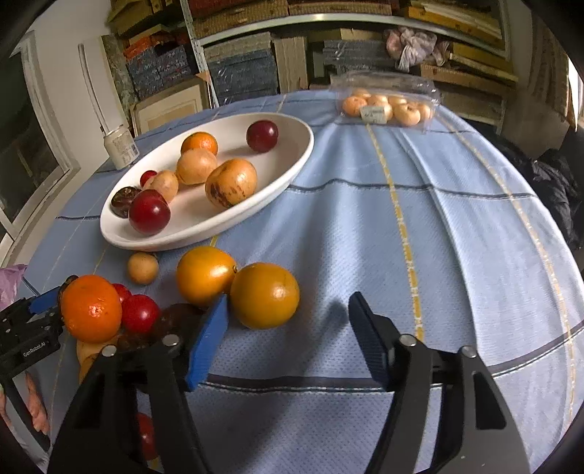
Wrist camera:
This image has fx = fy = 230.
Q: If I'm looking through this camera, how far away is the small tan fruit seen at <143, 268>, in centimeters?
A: 14.3 cm.
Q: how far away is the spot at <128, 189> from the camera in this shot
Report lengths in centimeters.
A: 20.7 cm, roughly.
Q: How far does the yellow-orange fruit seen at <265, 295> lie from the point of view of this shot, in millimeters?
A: About 108 mm.
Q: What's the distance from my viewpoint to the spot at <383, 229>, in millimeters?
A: The spot at <383, 229> sits about 158 mm away.
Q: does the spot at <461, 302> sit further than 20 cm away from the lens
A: no
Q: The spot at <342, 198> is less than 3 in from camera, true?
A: no
